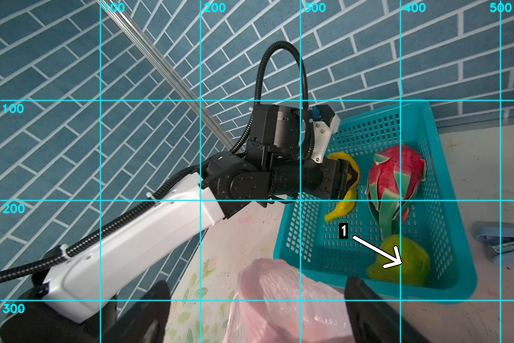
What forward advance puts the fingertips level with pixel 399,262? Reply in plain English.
Pixel 399,262: 5.6 inches.

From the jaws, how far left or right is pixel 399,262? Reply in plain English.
8.5 inches to the right.

